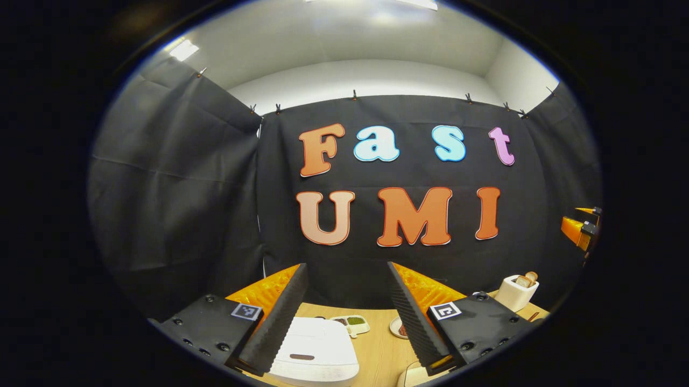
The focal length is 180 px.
Is the gap between the camera and pixel <271, 211> smaller than 0.5 metres?

no

Is the gap between the camera and pixel <282, 80> smaller than 0.82 metres?

no

Is the gap between the camera and pixel <430, 108> smaller than 2 metres?

yes

Is the gap between the camera and pixel <351, 253> smaller than 2 metres?

yes

Is the gap between the camera and pixel <294, 84> smaller than 0.6 metres?

no

Is the gap between the camera and pixel <234, 136> smaller than 2 metres?

yes

At what distance from the camera does pixel <230, 272> appear?

around 0.706 metres

Please determine how far apart pixel <282, 80> and pixel <271, 211> are.

around 1.672 metres

